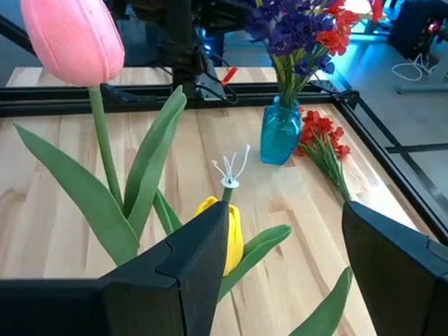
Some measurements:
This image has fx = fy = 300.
- In the photo, does the leaf located at x=86, y=190 appear to the left of the hand? Return a boolean.
- true
- vertical distance from gripper axis to the green stem located at x=92, y=90 (end-effector frame) in m? Answer in a sentence.
- The TCP, moving up or down in the tool frame to center on the green stem located at x=92, y=90, needs to go 0.040 m up.
- Tell me whether the green stem located at x=92, y=90 is left or right of the end effector. Answer in a sentence.
- To grasp the green stem located at x=92, y=90, the jaws have to slide left.
- Which one are the fingertips closer to: the pink tulip-like bud located at x=70, y=26 or the vase located at x=281, y=121? Answer in a sentence.
- Looking at the pink tulip-like bud located at x=70, y=26 and the vase located at x=281, y=121, the one closer to the robot's fingers is the pink tulip-like bud.
- Let me know the depth of the leaf located at x=86, y=190. I need it in m. Answer in a sentence.
- The camera's distance to the leaf located at x=86, y=190 comes out to 0.133 m.
- Range to the green stem located at x=92, y=90 in m? Answer in a sentence.
- The camera's distance to the green stem located at x=92, y=90 comes out to 0.127 m.
